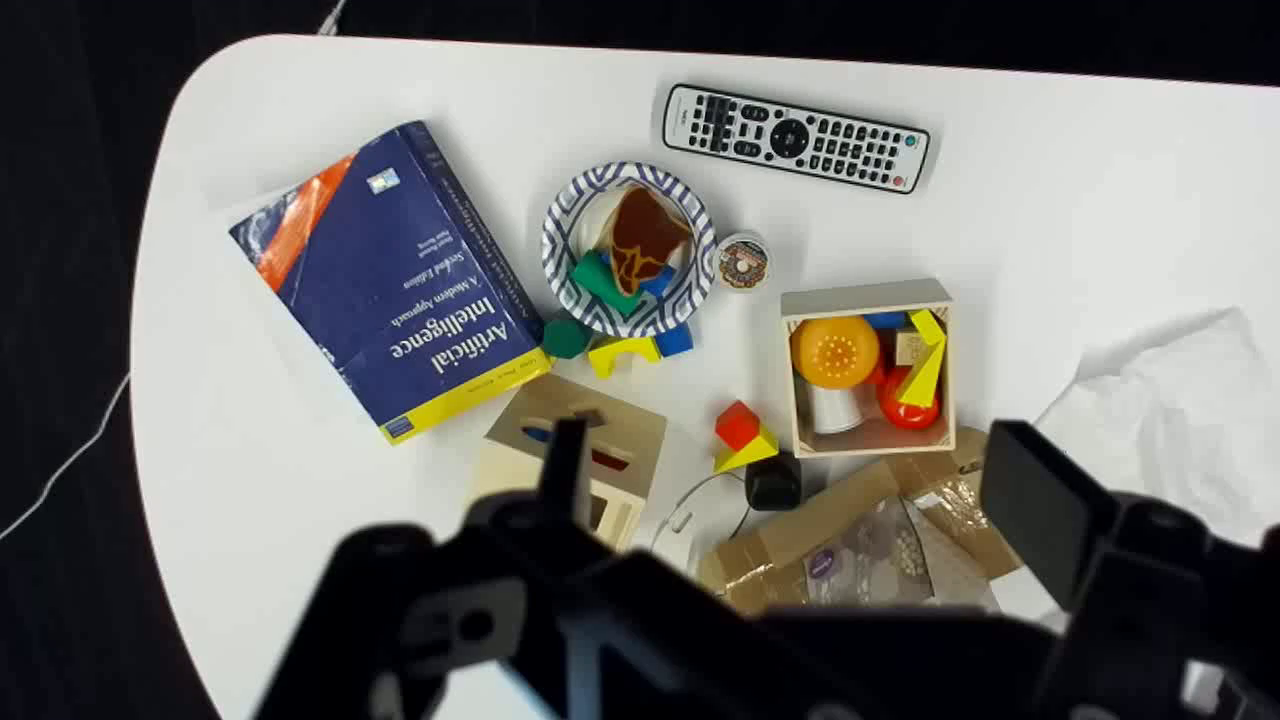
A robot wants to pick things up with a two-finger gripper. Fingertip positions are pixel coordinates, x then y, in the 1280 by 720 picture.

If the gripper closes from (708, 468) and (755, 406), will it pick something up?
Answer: Yes

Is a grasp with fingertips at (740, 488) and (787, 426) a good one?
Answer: No

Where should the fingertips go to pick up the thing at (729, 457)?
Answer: [[714, 439], [770, 418]]

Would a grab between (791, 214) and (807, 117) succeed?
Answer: No

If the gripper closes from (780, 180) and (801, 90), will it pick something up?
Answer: Yes

